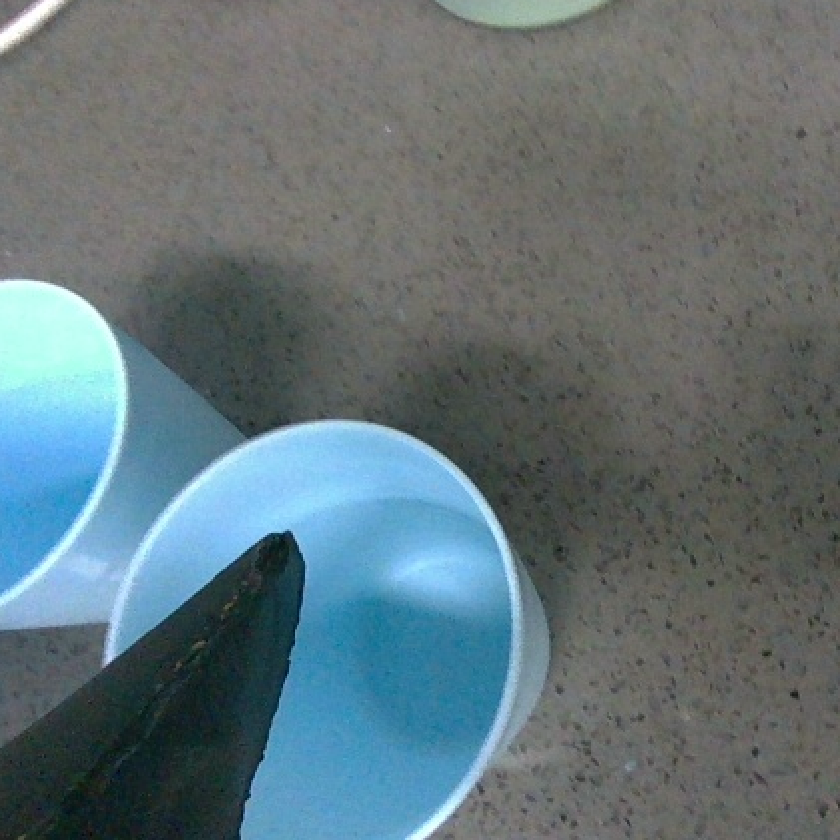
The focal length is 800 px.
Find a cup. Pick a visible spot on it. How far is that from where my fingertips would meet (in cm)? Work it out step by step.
Where the fingertips would meet: at (598, 549), depth ≈ 10.0 cm
Cup: at (48, 435), depth ≈ 21.8 cm
Ahead = object depth − fingertip depth = 21.8 − 10.0 = 11.8 cm
Right of the fingertips ≈ -14.3 cm
Down from the fingertips ≈ -0.4 cm
Straight-line distance = √(ahead² + right² + down²) = √(11.8² + (-14.3)² + (-0.4)²) = 18.5 cm
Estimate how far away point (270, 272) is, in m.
0.275
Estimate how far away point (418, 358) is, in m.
0.253
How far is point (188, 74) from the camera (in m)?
0.317
